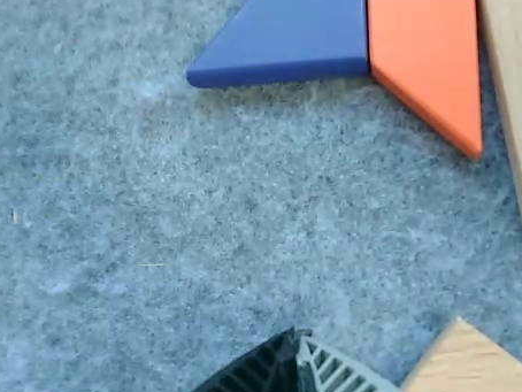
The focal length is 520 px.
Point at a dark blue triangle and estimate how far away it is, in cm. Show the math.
Position in the image: (284, 39)
Endpoints: (208, 43), (366, 30)
Size in pixels = √((366 - 208)² + (43 - 30)²) = 159 px
True size ≈ 3.9 cm
Depth = focal length × true size / size in pixels = 520 × 3.9 / 159 = 12.8 cm
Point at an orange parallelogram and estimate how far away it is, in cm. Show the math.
Position in the image: (429, 56)
Endpoints: (374, 77), (479, 73)
Size in pixels = √((479 - 374)² + (77 - 73)²) = 105 px
True size ≈ 2.4 cm
Depth = focal length × true size / size in pixels = 520 × 2.4 / 105 = 11.9 cm
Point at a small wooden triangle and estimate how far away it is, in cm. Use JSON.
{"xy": [482, 382], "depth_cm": 11.5}
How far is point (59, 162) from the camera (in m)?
0.139
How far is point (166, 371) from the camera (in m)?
0.132
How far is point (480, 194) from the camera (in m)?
0.124
